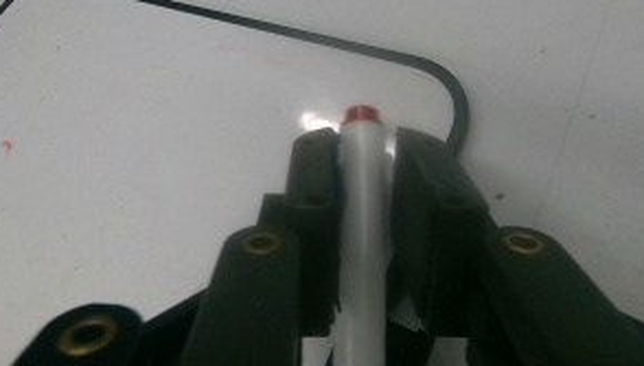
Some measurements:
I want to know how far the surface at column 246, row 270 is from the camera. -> Its depth is about 66 mm.
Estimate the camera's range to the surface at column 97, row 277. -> About 132 mm.
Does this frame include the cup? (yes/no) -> no
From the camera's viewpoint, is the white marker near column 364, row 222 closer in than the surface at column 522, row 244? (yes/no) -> no
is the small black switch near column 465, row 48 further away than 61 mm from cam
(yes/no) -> I don't see a small black switch.
